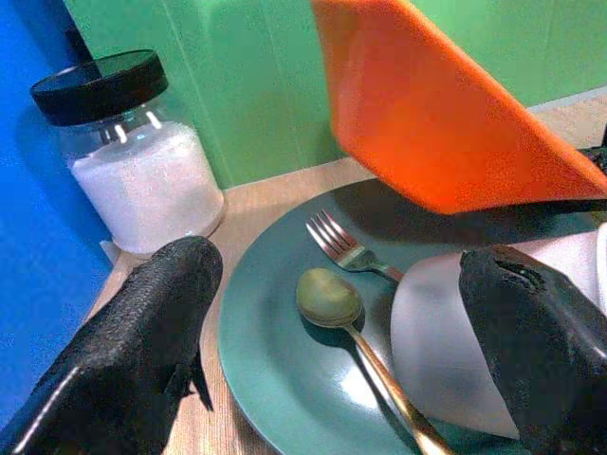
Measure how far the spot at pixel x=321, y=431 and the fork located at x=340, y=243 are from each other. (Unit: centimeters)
About 13.7 cm.
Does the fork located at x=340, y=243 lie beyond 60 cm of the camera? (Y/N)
N.
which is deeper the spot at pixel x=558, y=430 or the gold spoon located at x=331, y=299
The gold spoon located at x=331, y=299.
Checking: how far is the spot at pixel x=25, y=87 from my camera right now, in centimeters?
About 30.2 cm.
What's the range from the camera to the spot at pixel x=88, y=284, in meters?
About 0.317 m.
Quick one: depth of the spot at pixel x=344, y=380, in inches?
About 7.9 in.
